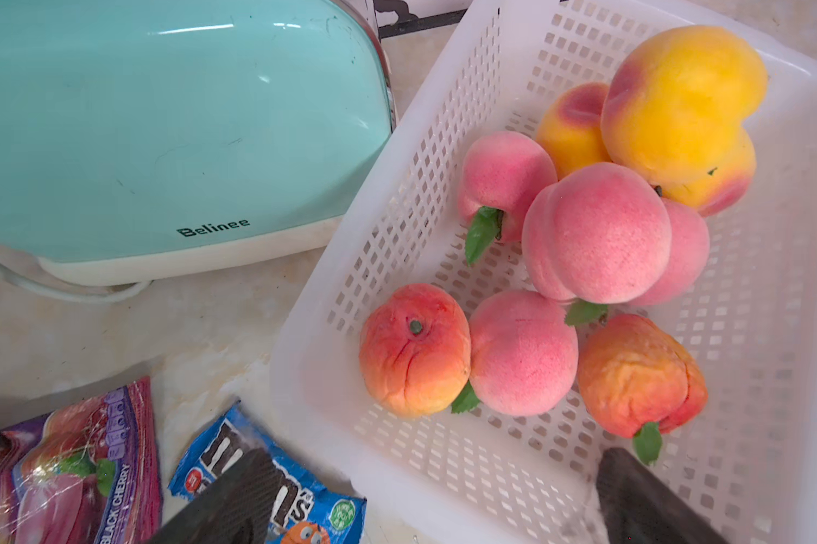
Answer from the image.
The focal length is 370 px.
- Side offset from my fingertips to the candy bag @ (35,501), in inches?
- Just about 9.0 inches left.
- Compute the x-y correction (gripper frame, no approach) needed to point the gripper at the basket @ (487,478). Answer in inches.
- To center the basket @ (487,478) on the tool axis, the gripper moves 1.2 inches right and 4.0 inches down.
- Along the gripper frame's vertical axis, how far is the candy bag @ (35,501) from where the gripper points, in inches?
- In the gripper's own frame, the vertical correction needed to align with the candy bag @ (35,501) is 4.7 inches down.
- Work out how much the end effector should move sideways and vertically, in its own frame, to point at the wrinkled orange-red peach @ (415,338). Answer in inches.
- It's 0.3 inches left and 1.3 inches down in the gripper's frame.
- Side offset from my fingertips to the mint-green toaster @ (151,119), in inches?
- Just about 4.7 inches left.
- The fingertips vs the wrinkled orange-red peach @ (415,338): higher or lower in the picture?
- The fingertips are lower in the picture.
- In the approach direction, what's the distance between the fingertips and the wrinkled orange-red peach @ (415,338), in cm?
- Roughly 9.8 centimeters.
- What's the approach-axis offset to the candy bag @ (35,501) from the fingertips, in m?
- 0.068 meters or so.
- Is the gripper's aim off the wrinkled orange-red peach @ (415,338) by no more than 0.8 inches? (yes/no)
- No.
